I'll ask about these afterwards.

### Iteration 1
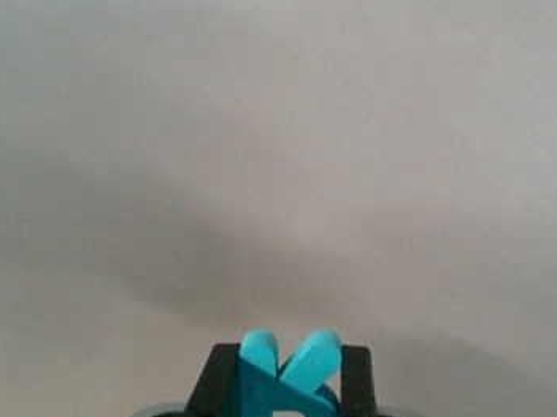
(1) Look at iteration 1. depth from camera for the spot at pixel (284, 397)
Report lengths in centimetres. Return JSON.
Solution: {"answer_cm": 15.4}

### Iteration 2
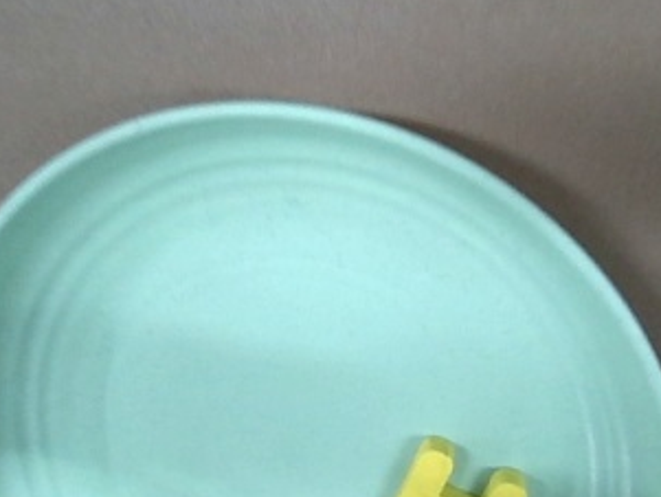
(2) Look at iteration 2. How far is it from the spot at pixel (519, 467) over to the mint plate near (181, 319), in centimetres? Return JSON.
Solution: {"answer_cm": 9.8}
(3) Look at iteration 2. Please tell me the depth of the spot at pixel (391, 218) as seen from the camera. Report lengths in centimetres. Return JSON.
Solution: {"answer_cm": 20.6}
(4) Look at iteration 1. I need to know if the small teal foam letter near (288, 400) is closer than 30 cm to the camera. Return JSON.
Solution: {"answer": true}
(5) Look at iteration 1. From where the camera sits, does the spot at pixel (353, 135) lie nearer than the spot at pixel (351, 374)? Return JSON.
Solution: {"answer": false}
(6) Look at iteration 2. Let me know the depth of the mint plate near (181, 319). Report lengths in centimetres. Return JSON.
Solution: {"answer_cm": 23.0}
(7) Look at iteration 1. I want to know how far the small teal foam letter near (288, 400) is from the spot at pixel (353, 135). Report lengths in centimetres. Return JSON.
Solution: {"answer_cm": 9.8}
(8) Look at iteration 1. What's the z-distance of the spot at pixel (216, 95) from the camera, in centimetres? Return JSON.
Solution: {"answer_cm": 21.9}
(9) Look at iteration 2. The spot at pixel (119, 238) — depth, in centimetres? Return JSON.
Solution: {"answer_cm": 22.5}
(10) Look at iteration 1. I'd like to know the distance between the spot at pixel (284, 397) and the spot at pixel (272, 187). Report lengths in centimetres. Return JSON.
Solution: {"answer_cm": 8.8}
